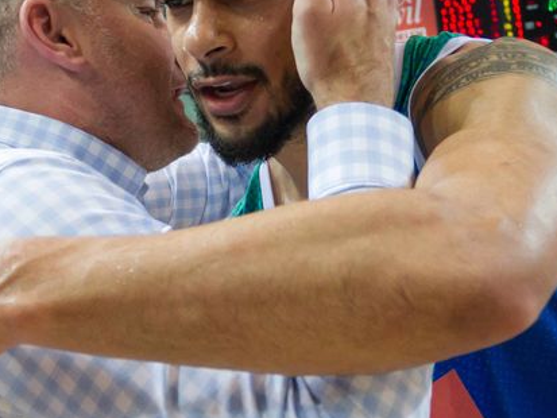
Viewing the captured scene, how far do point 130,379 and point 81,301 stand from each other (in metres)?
0.11

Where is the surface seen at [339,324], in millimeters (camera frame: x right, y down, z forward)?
(53, 103, 936)

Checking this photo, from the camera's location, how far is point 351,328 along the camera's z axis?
3.07 feet

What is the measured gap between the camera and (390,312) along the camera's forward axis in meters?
0.93

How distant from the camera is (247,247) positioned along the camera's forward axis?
3.17 ft

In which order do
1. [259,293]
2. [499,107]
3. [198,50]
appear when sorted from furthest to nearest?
[198,50] > [499,107] > [259,293]

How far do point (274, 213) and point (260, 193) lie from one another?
926 mm

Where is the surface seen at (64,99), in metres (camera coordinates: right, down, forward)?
(-0.30, -0.16, 1.46)

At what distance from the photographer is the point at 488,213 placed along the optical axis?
39.2 inches

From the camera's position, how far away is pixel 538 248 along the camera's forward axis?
3.35ft

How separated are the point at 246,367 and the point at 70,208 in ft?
0.94

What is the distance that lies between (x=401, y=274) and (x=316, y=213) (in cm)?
10

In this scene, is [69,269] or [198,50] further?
[198,50]

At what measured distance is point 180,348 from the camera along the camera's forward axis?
957 millimetres

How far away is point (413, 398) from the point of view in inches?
39.7

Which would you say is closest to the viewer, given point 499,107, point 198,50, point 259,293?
point 259,293

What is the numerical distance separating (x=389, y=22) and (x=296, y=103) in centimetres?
41

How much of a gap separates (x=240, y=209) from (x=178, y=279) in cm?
107

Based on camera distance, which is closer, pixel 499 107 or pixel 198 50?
pixel 499 107

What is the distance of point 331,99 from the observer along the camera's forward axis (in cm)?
116

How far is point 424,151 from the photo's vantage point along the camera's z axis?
1.45 m

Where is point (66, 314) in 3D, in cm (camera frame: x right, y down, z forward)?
(-20, 10, 97)
